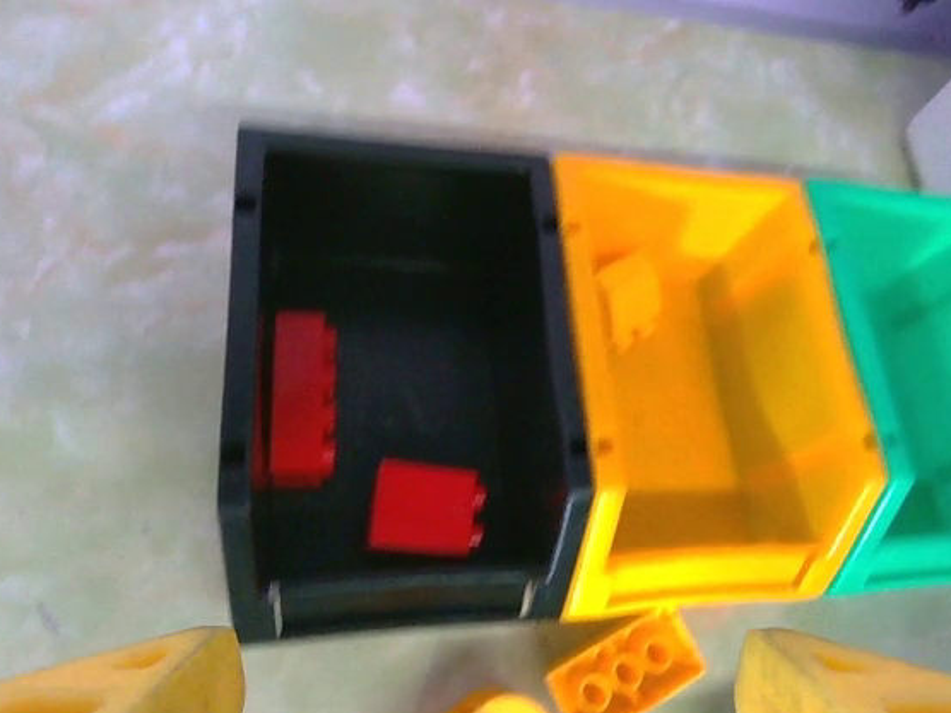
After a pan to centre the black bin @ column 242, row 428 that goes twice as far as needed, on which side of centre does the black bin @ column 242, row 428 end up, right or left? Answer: right
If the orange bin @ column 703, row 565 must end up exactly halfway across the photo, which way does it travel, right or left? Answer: left
